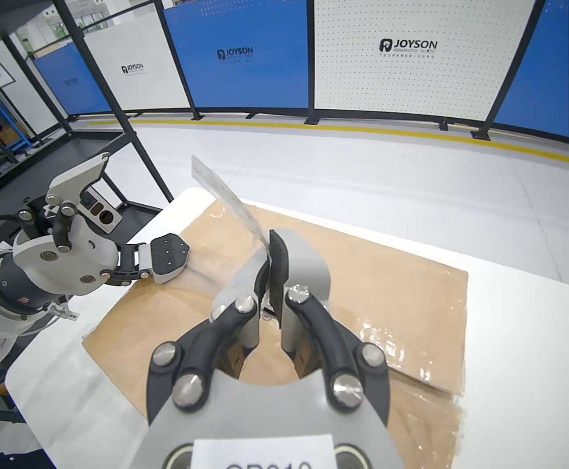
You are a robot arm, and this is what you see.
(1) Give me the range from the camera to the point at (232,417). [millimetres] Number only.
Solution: 54
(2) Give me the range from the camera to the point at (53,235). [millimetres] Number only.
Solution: 155
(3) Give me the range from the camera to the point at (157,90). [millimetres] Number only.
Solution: 2566
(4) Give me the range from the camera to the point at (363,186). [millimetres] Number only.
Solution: 1491
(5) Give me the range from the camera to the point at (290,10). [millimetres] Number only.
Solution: 1607
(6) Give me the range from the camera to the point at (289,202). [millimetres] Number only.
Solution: 1464
